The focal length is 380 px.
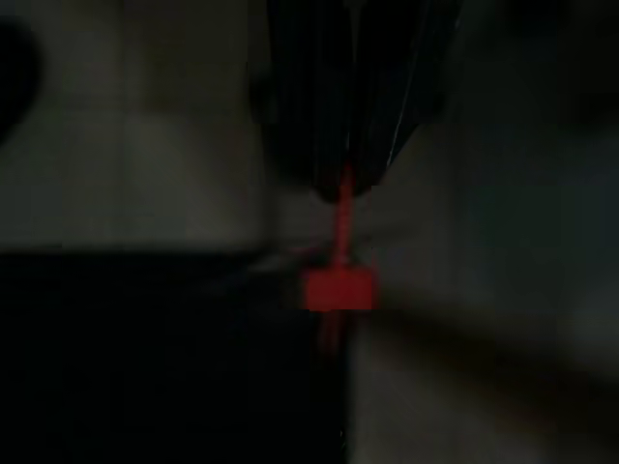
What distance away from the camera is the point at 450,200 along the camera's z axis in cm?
76.0

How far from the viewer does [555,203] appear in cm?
79.7

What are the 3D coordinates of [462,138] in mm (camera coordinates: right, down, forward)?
(306, -203, 765)

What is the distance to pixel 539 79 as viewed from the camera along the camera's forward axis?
789 millimetres

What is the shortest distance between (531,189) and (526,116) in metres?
0.153

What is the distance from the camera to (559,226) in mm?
798

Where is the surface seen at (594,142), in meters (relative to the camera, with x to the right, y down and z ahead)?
(0.604, -0.207, 0.807)

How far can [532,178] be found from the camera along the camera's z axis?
79.0 centimetres

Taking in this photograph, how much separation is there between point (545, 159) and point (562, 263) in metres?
0.221

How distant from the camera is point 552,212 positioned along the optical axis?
0.796m

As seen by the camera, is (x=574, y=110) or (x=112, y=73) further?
(x=574, y=110)

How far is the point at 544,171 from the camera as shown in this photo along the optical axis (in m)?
0.794

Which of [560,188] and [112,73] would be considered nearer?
[112,73]

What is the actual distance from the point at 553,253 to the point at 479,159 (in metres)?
0.254

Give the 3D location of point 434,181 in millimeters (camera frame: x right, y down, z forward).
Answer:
(245, -116, 753)

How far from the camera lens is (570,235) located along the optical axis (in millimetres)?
800

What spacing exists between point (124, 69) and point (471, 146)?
66.1 centimetres

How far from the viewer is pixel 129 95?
0.653 metres

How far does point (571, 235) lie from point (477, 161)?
260mm

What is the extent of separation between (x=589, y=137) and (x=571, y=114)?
0.064 m
